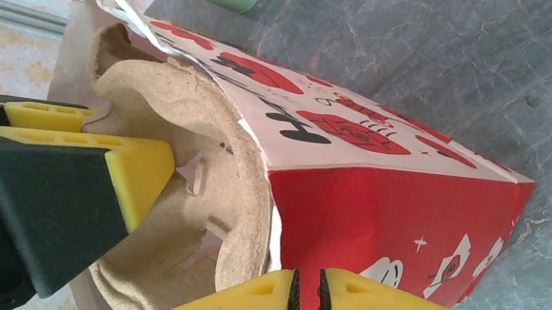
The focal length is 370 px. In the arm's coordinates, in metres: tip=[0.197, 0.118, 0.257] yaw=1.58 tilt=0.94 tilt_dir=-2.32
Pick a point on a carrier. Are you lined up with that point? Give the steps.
Carrier: pixel (190, 205)
Going straight down, the gripper lands at: (549, 226)
Error right in the image ≈ -0.100 m
Error up in the image ≈ 0.018 m
Image right, in the arm's axes = (cos(yaw), sin(yaw)) = (cos(1.58), sin(1.58)) = (-0.009, 1.000)
Image up, in the arm's axes = (-sin(yaw), cos(yaw)) = (-1.000, -0.009)
Move = error right * image right + error up * image up = -0.100 * (-0.009, 1.000) + 0.018 * (-1.000, -0.009) = (-0.017, -0.100) m
Goal = tip + move = (0.197, 0.118) + (-0.017, -0.100) = (0.180, 0.018) m
Distance to move = sqrt((-0.017)^2 + (-0.100)^2) = 0.101 m
Lined up (within 0.02 m)? 0.101 >= 0.02, so no
